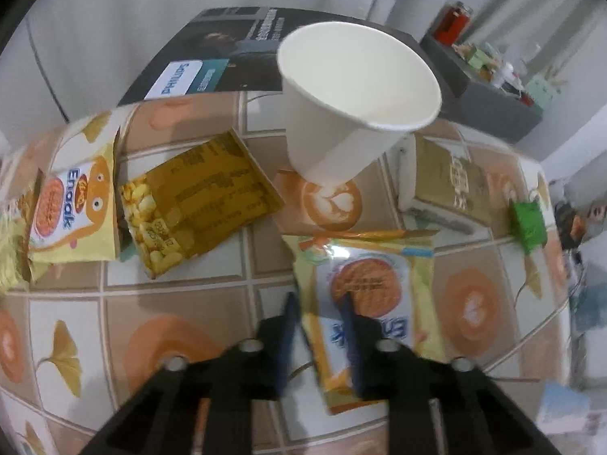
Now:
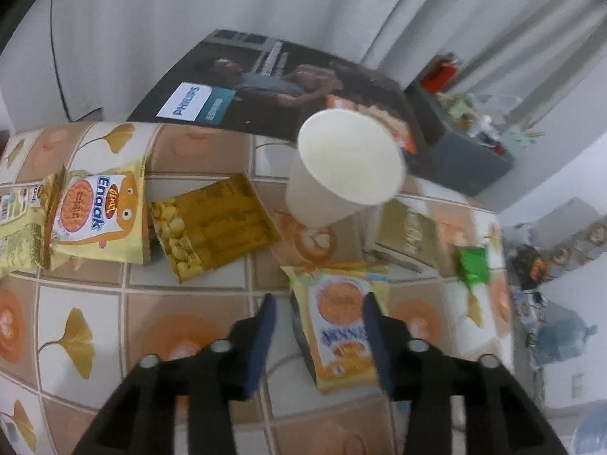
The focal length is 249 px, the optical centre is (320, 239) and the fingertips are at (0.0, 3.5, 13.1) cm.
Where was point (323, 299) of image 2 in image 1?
[339, 283]
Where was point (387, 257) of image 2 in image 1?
[429, 216]
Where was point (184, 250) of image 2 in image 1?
[157, 236]
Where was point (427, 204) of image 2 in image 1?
[469, 150]
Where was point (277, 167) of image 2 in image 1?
[274, 118]
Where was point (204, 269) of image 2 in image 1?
[185, 256]
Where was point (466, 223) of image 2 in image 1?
[513, 173]
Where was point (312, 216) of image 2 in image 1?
[323, 167]
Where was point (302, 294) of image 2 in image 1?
[307, 276]
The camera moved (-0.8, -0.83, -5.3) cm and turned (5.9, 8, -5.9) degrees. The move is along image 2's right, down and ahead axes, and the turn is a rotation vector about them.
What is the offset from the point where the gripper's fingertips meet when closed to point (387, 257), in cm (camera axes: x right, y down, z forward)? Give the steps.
Same point in image 1: (429, 216)
Lens distortion: small
Corrected for the turn = (429, 216) rotated by (-5.9, -8, 5.9) degrees = (390, 251)
Shift in y = 251 - 257 = -6 px, too small to triangulate
Depth ~ 22.5 cm
Right of the camera = (x - centre x) * depth / focal length = (387 - 320) * 22.5 / 249 = 6.1 cm
Down from the camera = (y - centre y) * depth / focal length = (257 - 239) * 22.5 / 249 = 1.6 cm
Offset = (right, down, depth) - fingertips = (6.1, 1.6, 22.5) - (0.0, 3.5, 13.1) = (6.1, -1.9, 9.4) cm
Would closing now pinch that exact spot? no
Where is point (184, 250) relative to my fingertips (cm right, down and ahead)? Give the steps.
Same point in image 1: (157, 236)
Lens distortion: too large to triangulate
Depth ~ 15.3 cm
Right of the camera ~ -9.4 cm
Down from the camera ~ 0.8 cm
Offset = (right, down, depth) - fingertips = (-9.4, 0.8, 15.3) - (0.0, 3.5, 13.1) = (-9.4, -2.7, 2.2) cm
Would closing now pinch that exact spot? no
